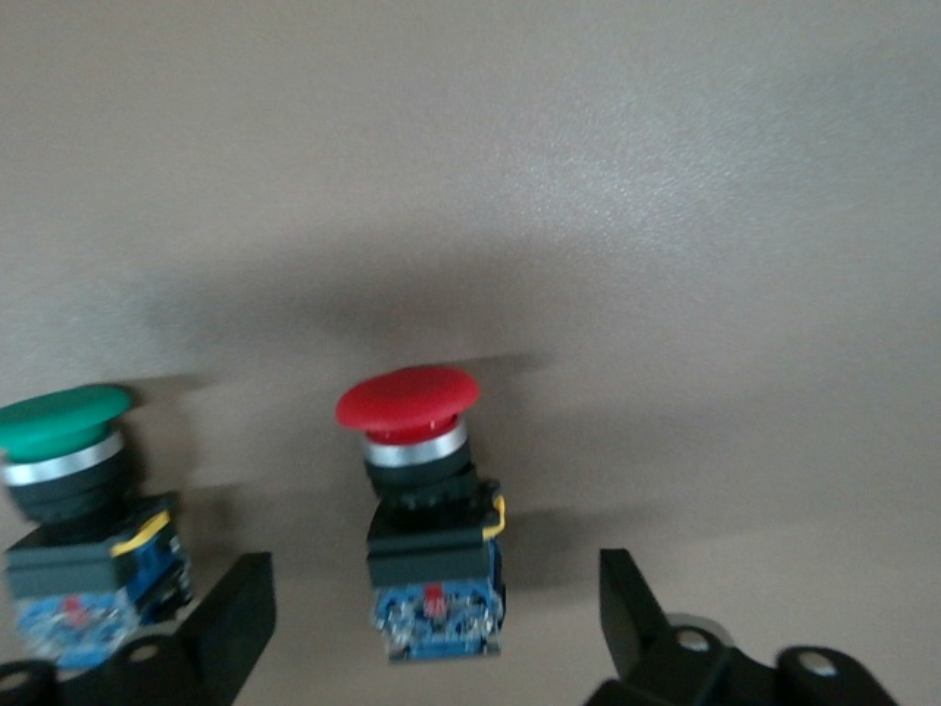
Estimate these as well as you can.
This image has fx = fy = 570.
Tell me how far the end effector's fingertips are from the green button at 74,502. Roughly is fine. The gap is 4 inches.
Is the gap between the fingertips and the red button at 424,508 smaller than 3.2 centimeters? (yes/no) yes
